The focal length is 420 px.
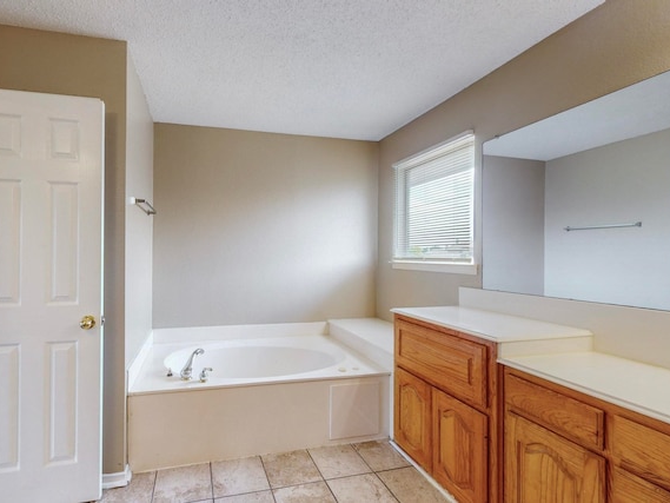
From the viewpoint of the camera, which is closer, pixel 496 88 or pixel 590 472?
pixel 590 472

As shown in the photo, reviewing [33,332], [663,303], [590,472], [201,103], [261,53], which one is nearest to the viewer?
[590,472]

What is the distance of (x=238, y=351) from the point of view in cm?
350

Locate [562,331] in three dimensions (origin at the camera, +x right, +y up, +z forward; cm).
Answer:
(97, -34, 177)

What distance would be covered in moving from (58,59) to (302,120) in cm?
173

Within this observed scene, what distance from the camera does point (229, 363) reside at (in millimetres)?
3464

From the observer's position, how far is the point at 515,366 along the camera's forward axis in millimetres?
1559

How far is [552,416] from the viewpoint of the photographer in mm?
1394

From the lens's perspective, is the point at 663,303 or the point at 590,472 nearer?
the point at 590,472

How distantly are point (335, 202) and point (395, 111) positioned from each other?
1082 millimetres

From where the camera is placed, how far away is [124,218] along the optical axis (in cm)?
222

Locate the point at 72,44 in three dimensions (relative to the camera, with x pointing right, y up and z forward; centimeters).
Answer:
(-132, 104, 213)

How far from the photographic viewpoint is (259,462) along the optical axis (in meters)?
2.42

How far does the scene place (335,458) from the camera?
8.04 feet

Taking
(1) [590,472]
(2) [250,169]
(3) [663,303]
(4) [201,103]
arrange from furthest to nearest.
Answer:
(2) [250,169], (4) [201,103], (3) [663,303], (1) [590,472]

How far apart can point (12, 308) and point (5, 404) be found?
43 cm

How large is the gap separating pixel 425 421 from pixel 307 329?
1.87 metres

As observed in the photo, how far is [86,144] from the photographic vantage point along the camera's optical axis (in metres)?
1.99

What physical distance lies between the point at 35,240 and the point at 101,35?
1079mm

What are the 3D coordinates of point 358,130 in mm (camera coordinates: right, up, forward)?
(210, 1070, 3694)

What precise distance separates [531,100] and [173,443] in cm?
270

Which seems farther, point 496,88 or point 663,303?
point 496,88

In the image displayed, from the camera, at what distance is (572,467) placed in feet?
4.32
